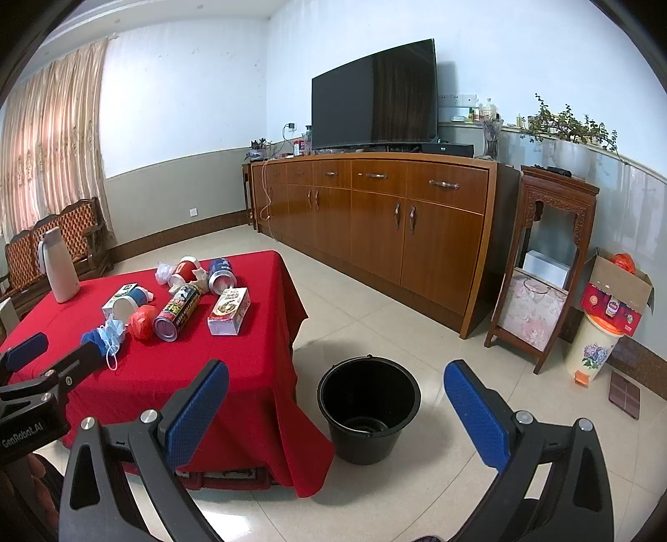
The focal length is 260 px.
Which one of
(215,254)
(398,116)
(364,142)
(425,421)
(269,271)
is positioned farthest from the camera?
(215,254)

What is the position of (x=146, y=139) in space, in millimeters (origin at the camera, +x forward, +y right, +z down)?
(1847, -2058, -1618)

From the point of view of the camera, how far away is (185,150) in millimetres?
2203

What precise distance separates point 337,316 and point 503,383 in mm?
830

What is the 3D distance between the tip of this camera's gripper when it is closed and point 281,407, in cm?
27.2

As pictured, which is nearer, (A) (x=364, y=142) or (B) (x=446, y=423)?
(B) (x=446, y=423)

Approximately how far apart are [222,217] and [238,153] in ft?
2.656

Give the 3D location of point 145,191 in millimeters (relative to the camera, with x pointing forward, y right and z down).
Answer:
(2080, -2089, -1060)

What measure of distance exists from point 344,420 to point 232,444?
41.0cm

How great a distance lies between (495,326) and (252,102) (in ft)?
10.954

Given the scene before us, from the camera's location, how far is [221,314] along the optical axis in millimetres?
408

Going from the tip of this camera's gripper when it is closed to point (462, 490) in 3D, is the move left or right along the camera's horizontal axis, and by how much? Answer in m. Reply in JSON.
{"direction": "right", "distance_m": 0.348}

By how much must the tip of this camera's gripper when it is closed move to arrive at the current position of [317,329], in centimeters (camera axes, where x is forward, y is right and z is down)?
(103.6, -8.7, 15.4)

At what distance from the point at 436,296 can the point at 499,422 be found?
1.148 meters

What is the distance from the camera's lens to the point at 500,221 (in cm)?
88.0

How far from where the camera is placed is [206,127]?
7.316 ft

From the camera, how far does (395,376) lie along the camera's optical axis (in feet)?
2.085

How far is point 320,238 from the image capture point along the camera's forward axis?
174.0 cm

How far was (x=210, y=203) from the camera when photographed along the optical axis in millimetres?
2639

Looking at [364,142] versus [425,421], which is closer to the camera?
[425,421]

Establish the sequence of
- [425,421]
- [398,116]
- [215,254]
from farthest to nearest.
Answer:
[215,254] → [398,116] → [425,421]

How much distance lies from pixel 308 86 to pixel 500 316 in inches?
98.28

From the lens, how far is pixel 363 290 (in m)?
1.483

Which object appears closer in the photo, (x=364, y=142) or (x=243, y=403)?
(x=243, y=403)

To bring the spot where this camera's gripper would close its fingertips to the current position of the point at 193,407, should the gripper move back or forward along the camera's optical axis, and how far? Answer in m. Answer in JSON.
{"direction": "back", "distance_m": 0.053}

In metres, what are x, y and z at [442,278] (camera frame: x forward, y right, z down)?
(1.075, 0.478, -0.044)

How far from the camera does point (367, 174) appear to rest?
1.219 meters
